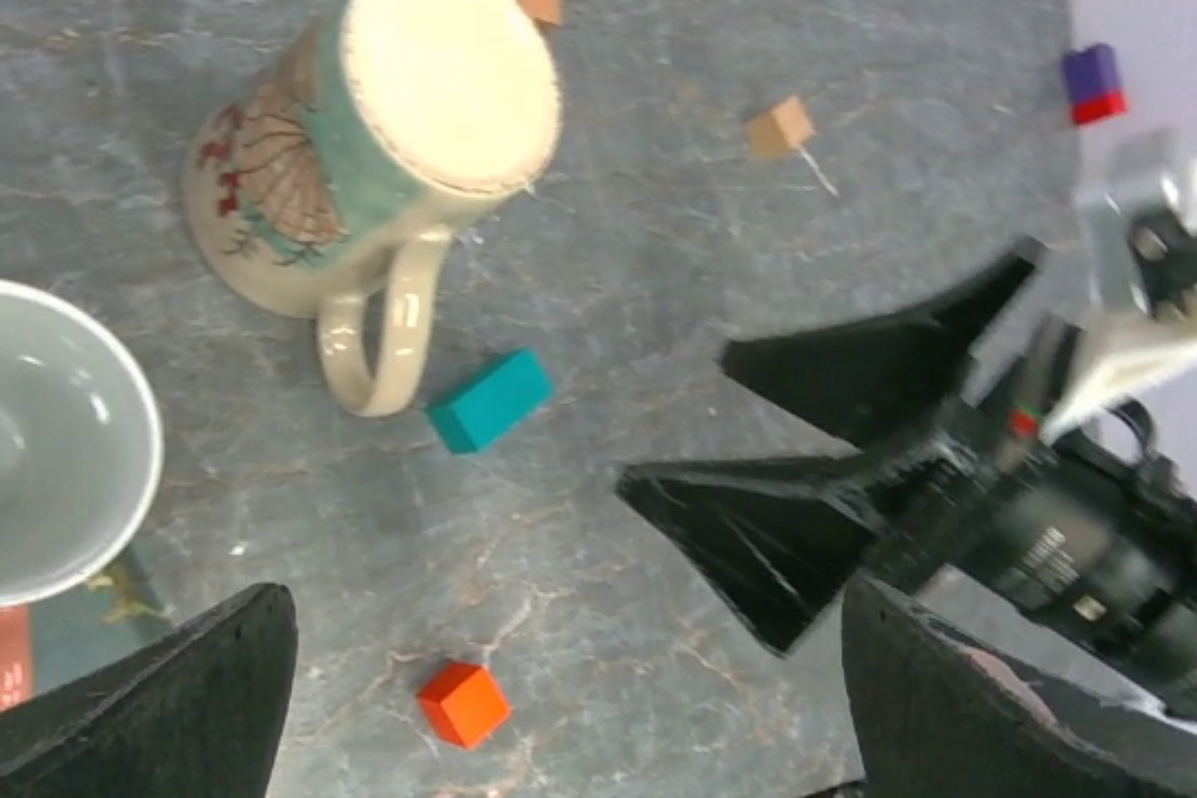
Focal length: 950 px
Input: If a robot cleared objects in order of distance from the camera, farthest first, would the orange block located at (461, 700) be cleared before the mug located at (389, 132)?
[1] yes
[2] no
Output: [1] yes
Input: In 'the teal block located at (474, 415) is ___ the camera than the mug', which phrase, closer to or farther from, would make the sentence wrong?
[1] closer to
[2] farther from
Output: [1] closer to
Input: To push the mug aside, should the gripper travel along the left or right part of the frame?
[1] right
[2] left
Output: [2] left
